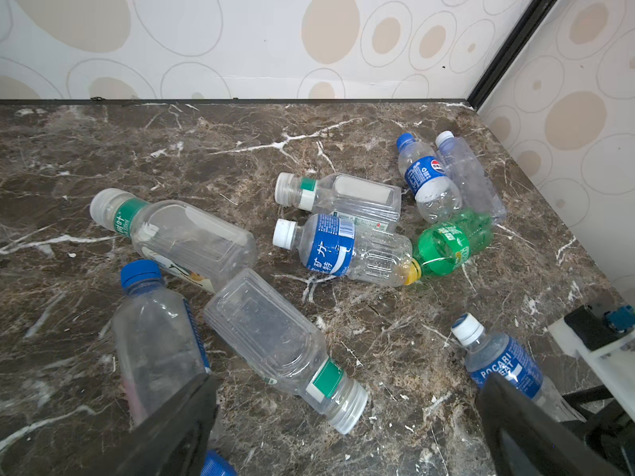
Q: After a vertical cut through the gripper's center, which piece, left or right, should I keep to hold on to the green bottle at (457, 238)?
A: right
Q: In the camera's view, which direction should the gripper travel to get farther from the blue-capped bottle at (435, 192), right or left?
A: left
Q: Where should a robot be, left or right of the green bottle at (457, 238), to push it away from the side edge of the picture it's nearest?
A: right
